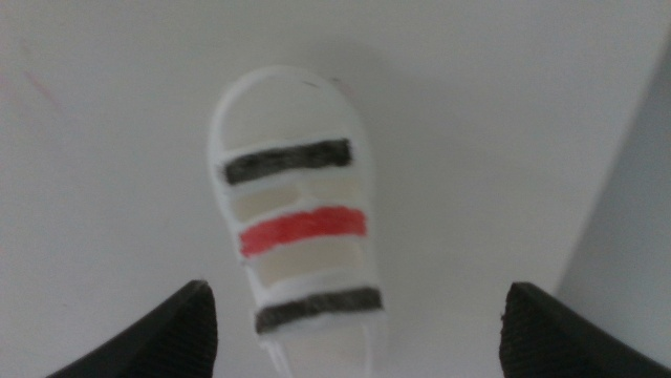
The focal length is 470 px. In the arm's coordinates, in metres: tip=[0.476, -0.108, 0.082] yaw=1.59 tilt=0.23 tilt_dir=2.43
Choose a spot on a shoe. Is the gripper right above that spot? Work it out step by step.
Shoe: at (296, 240)
Spot straight below the gripper: (337, 275)
Error right in the image ≈ -0.013 m
Error up in the image ≈ 0.011 m
Image right, in the arm's axes = (cos(yaw), sin(yaw)) = (cos(1.59), sin(1.59)) = (-0.019, 1.000)
Image up, in the arm's axes = (-sin(yaw), cos(yaw)) = (-1.000, -0.019)
Move = error right × image right + error up × image up = -0.013 × (-0.019, 1.000) + 0.011 × (-1.000, -0.019) = (-0.011, -0.013) m
New position = tip + move = (0.476, -0.108) + (-0.011, -0.013) = (0.465, -0.121) m
Distance to move = √((-0.011)² + (-0.013)²) = 0.017 m
Lined up (within 0.02 m)? 0.017 < 0.02, so yes
